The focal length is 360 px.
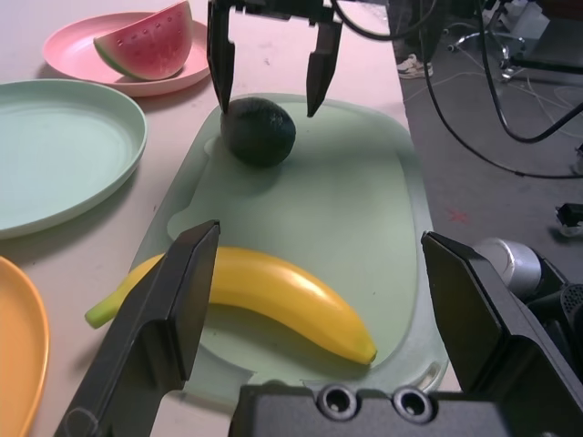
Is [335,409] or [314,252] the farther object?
[314,252]

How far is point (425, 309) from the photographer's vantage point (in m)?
0.224

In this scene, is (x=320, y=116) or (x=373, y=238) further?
(x=320, y=116)

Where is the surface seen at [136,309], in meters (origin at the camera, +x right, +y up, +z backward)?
(-0.035, -0.020, -0.080)

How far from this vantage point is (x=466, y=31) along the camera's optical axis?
2610 millimetres

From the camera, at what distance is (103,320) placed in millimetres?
181

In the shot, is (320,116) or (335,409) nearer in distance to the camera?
(335,409)

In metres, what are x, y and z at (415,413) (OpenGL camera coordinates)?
(0.021, -0.033, -0.061)

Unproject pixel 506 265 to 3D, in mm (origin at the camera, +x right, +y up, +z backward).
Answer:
(261, -54, -434)

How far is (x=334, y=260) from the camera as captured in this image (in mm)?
246

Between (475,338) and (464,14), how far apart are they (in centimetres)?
314.0

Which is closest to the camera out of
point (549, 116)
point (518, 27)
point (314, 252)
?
point (314, 252)

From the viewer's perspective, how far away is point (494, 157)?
1676mm

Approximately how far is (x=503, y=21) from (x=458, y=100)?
123.4 cm

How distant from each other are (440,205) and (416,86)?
0.987 meters

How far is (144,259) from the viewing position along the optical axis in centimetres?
23.7

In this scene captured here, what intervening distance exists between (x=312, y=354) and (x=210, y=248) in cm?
11.5

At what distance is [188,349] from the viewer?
0.296 feet

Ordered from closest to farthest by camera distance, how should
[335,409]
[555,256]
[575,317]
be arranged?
[335,409] < [575,317] < [555,256]

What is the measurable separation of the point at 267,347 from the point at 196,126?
0.228 metres

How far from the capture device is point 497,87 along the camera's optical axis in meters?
2.138

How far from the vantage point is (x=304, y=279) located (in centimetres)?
19.9

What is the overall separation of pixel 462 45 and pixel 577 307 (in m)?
2.662
